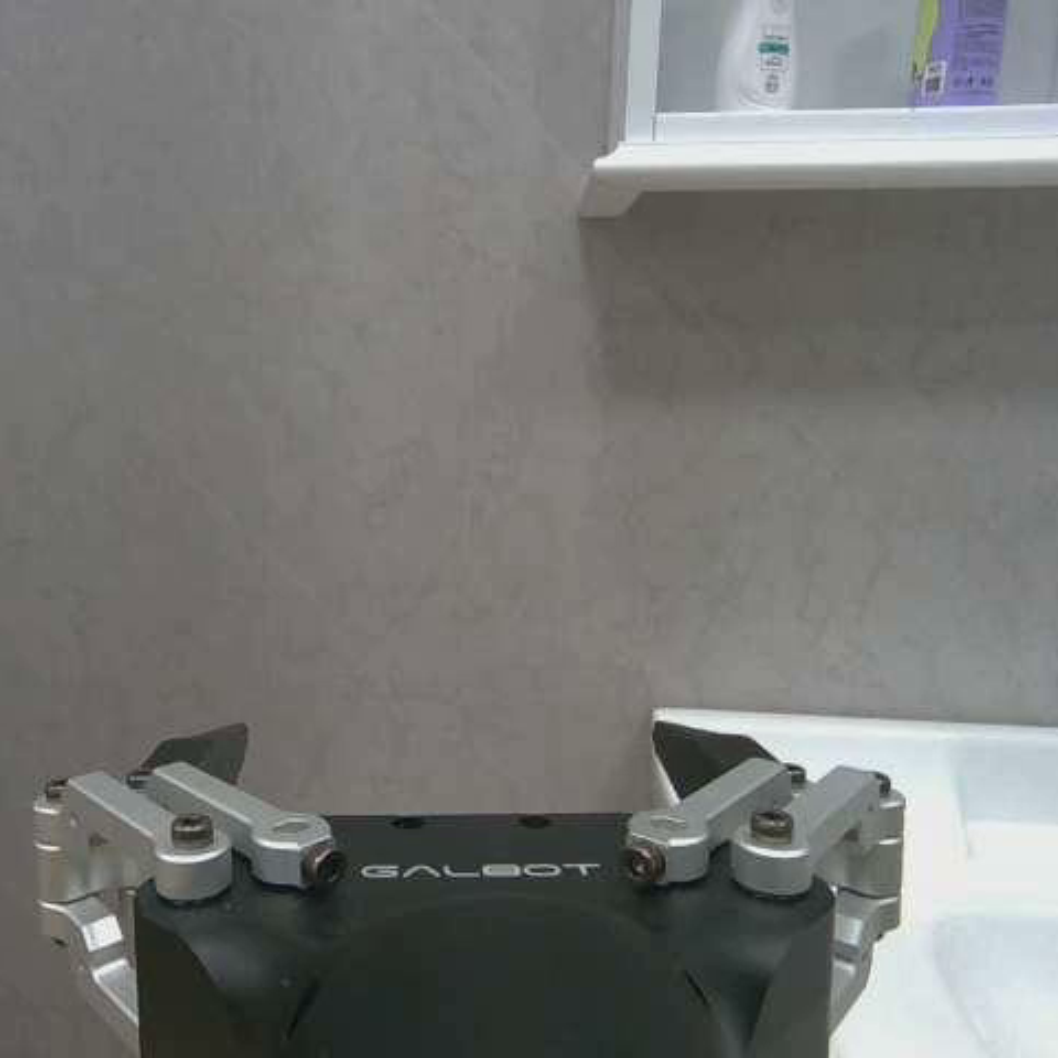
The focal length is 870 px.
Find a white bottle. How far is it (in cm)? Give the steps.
Location: (759, 65)
Edge pixels: (721, 55), (796, 55)
Apparent size = 796 - 721 = 75 px
Physical size ≈ 4.0 cm
Distance from the camera = focal length * physical size / apparent size = 870 * 4.0 / 75 = 46.4 cm
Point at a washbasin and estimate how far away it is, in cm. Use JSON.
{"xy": [992, 970], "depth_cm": 52.3}
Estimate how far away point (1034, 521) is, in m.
0.615
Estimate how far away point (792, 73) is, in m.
0.498
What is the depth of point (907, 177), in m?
0.488
